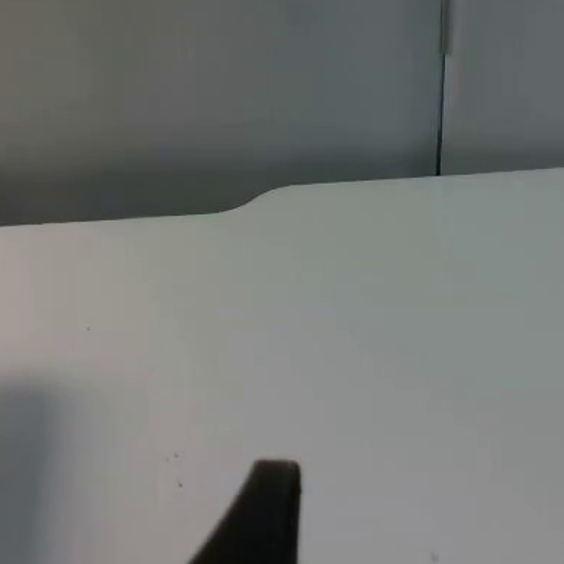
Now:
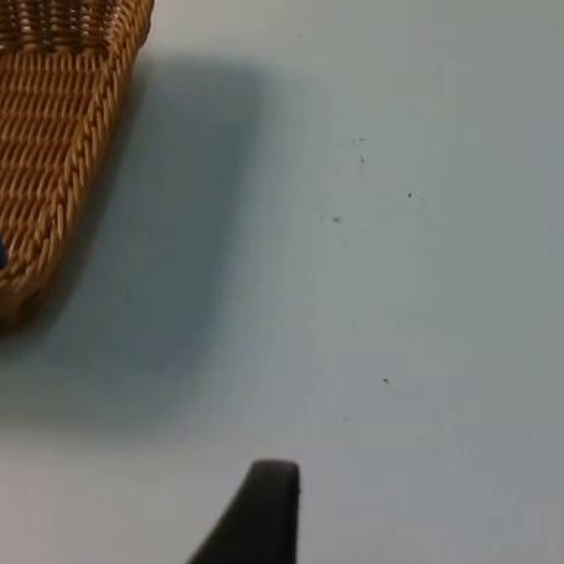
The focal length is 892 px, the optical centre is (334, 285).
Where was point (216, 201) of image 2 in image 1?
out of view
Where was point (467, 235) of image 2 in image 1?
[316, 563]
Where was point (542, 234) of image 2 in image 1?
[401, 540]
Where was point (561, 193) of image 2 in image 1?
[412, 476]
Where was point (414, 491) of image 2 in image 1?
out of view
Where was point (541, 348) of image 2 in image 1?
out of view
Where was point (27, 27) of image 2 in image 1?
out of view
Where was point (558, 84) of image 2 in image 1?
[384, 331]
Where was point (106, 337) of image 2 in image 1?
out of view
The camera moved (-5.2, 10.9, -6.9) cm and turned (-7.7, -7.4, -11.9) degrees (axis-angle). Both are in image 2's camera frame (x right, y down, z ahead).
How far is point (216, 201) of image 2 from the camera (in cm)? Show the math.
Same point in image 1: out of view, so can't triangulate
Depth ≈ 54.9 cm
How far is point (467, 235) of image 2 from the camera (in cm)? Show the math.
Same point in image 1: (316, 563)
Lens distortion: small
Corrected for the turn = (316, 563) rotated by (7.7, 7.4, 11.9) degrees = (386, 440)
Parallax in y = 440 - 235 = 205 px
Pixels from centre = 440 - 285 = 155 px
Depth = (focal length · move down - pixels from centre · move ahead) / parallax = (892 · 10.9 - 155 · (-6.9)) / 205 = (9722.8 - (-1069.5)) / 205 = 10792.3 / 205 = 52.6 cm
